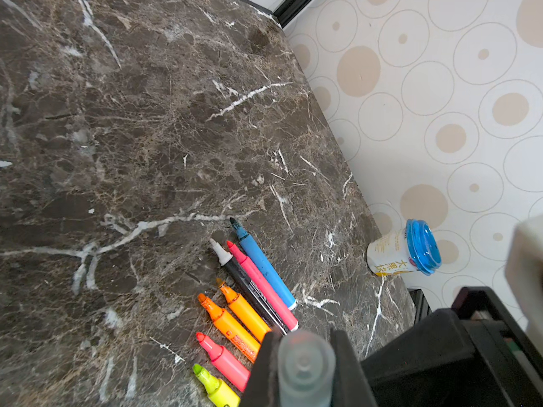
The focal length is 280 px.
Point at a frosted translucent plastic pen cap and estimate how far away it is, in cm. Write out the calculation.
Location: (305, 356)
Endpoints: (279, 383), (332, 383)
Apparent size = 332 - 279 = 53 px
Physical size: about 1.3 cm
Depth = focal length * physical size / apparent size = 280 * 1.3 / 53 = 6.9 cm
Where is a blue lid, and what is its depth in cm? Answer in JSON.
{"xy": [422, 247], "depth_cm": 47.6}
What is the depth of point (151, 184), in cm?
26.2
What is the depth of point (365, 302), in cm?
47.9
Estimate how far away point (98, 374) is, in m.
0.184
